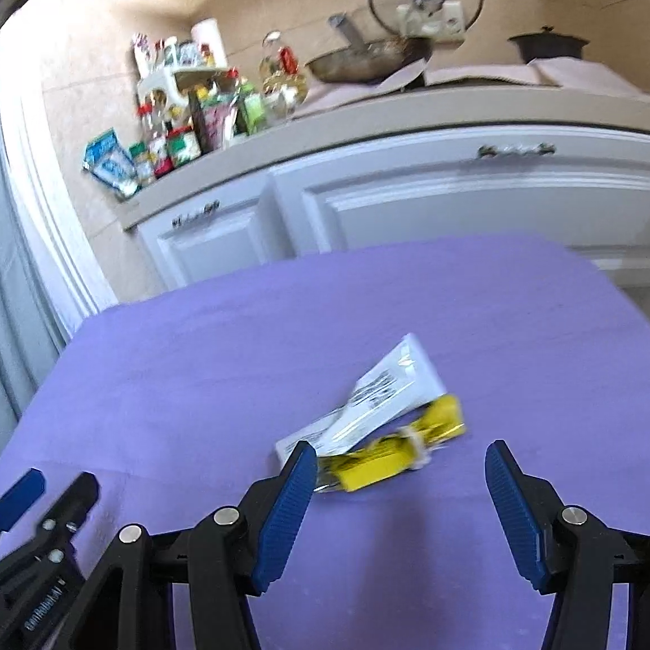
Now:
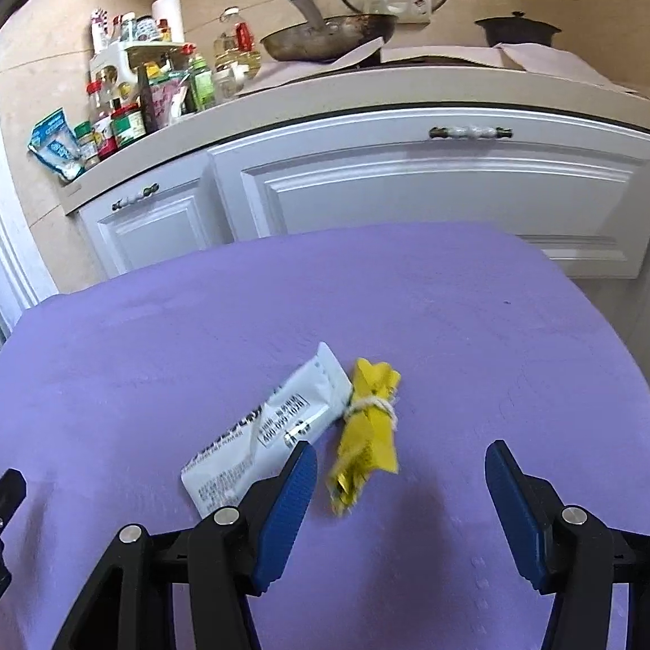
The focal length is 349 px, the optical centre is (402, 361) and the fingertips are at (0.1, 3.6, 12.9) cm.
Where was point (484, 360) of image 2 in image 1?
[538, 362]
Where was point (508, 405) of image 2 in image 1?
[558, 403]
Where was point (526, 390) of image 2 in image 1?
[575, 388]
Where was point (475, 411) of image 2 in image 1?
[528, 409]
